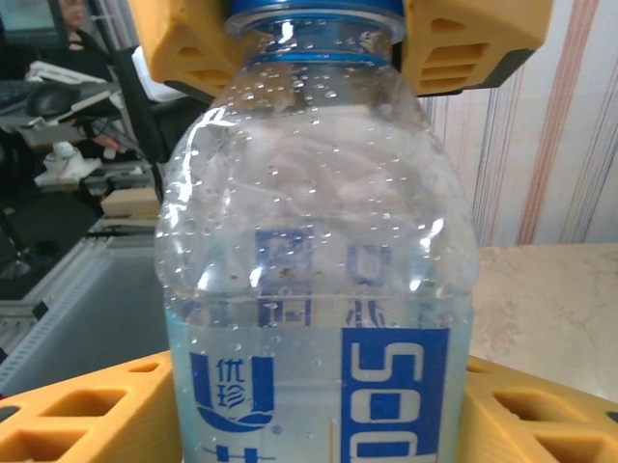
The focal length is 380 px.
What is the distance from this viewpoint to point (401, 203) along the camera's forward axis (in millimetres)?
63

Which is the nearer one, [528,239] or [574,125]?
[574,125]

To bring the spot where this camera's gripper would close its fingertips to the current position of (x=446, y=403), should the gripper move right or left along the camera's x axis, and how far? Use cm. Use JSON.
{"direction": "right", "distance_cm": 2.3}

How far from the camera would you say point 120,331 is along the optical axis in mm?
697

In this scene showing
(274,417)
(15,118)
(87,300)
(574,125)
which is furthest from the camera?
(87,300)

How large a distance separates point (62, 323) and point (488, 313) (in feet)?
2.563

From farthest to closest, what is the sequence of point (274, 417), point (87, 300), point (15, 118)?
point (87, 300) → point (15, 118) → point (274, 417)

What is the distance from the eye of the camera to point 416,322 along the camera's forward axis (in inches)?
2.37

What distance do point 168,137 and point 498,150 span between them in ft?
1.971

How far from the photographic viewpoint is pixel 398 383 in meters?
0.060

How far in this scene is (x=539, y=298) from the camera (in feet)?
2.101

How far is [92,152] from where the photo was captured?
4.382 ft

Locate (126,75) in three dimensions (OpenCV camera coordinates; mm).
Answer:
(-189, -161, 395)

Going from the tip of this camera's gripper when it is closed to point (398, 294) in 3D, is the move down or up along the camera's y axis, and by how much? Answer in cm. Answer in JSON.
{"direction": "up", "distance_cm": 2.4}

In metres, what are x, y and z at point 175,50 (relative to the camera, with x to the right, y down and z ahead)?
(-0.023, -0.031, 0.066)

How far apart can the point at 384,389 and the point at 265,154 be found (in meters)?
0.043

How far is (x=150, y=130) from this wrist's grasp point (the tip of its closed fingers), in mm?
393

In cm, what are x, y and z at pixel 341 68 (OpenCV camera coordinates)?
(0.6, -2.9, 6.8)

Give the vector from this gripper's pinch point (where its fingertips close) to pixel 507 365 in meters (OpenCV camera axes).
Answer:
(0.289, 0.163, 0.451)

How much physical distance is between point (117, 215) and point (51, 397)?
1.068 meters

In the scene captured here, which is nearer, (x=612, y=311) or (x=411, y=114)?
(x=411, y=114)

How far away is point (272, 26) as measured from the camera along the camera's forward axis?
67 millimetres

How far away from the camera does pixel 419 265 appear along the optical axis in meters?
0.061

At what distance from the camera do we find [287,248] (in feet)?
0.197

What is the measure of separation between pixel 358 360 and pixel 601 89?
80.7 cm

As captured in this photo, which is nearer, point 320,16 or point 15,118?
point 320,16
